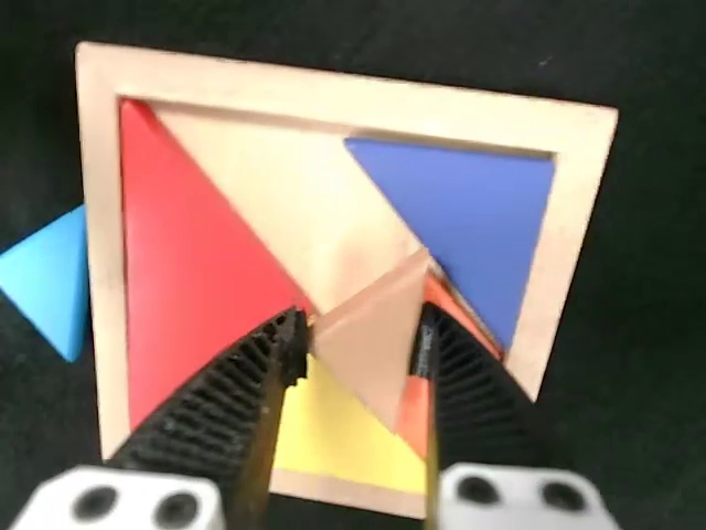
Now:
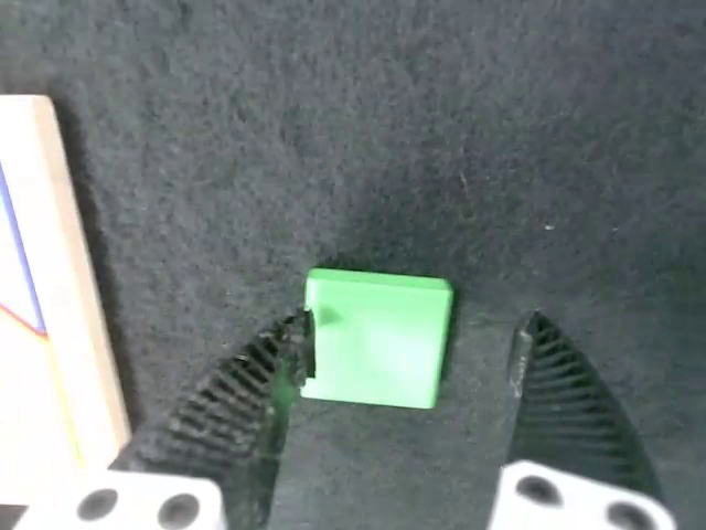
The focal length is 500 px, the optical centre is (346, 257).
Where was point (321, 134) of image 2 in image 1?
out of view
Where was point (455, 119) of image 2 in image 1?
out of view
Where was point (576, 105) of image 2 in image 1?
out of view
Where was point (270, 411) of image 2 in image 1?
on the gripper
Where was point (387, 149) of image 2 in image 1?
out of view
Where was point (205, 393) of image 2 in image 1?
on the gripper
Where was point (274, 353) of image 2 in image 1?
on the gripper
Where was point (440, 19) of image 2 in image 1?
out of view
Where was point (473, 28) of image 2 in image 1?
out of view
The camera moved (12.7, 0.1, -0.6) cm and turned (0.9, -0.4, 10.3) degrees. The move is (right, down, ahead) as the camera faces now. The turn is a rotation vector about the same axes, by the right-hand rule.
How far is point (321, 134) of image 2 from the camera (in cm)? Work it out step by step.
Match in image 1: out of view, so can't triangulate
Depth by eye ≈ 12.1 cm
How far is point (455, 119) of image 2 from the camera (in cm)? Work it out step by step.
Match in image 1: out of view, so can't triangulate
Depth by eye ≈ 11.8 cm
